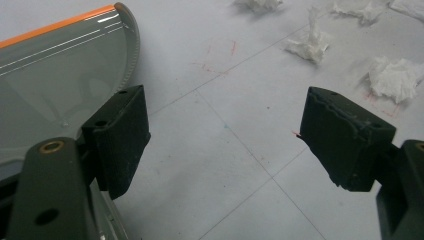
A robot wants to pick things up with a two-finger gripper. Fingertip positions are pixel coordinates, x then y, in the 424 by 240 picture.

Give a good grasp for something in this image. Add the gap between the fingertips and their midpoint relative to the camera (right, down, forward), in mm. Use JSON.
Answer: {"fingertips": [[292, 30], [332, 51]], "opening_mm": 42, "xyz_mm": [96, -75, 204]}

